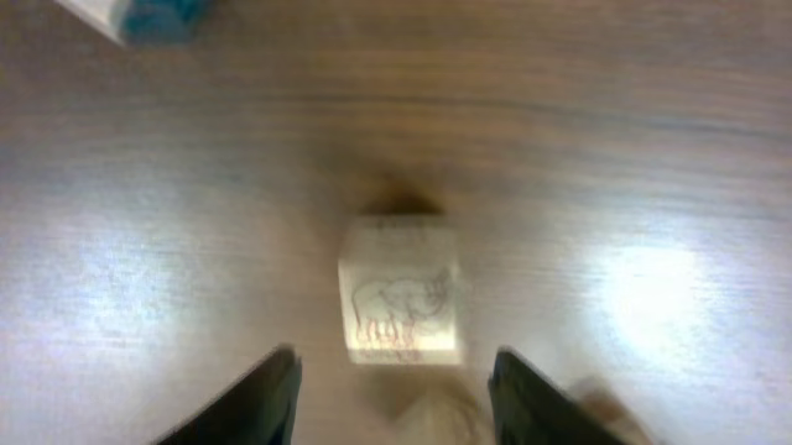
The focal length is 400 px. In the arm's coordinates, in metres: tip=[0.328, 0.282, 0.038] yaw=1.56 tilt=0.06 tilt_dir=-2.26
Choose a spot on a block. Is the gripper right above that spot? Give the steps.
Block: pixel (400, 276)
Where the gripper would land: (394, 325)
Gap right in the image ≈ 0.001 m
Gap up in the image ≈ 0.013 m
Image right, in the arm's axes = (cos(yaw), sin(yaw)) = (cos(1.56), sin(1.56)) = (0.011, 1.000)
Image up, in the arm's axes = (-sin(yaw), cos(yaw)) = (-1.000, 0.011)
Move = gap right × image right + gap up × image up = 0.001 × (0.011, 1.000) + 0.013 × (-1.000, 0.011) = (-0.013, 0.001) m
Target = tip + move = (0.328, 0.282) + (-0.013, 0.001) = (0.315, 0.283) m
Length of the move = √((-0.013)² + 0.001²) = 0.013 m
Lined up (within 0.02 m)? 0.013 < 0.02, so yes
